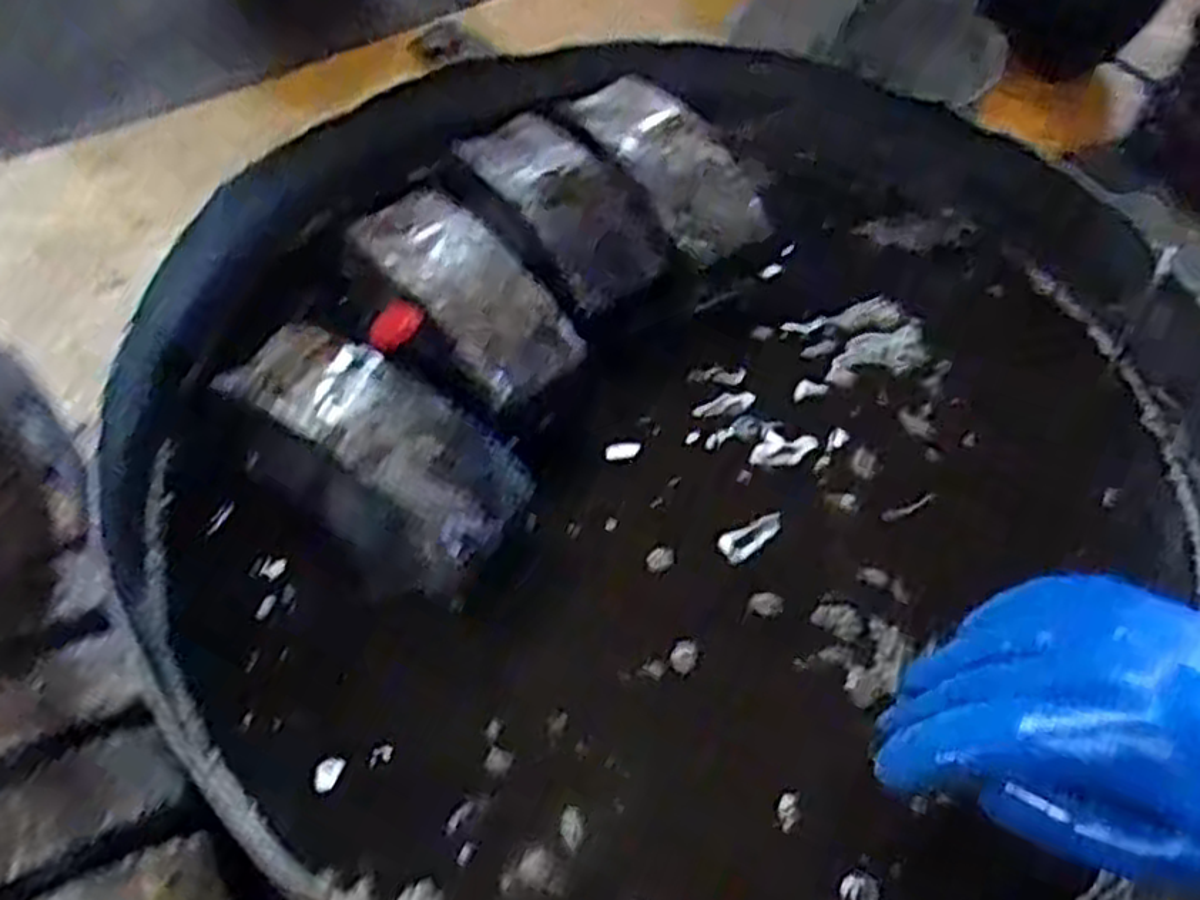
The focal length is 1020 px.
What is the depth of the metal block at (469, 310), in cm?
56.8
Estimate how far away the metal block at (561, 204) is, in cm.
61.2
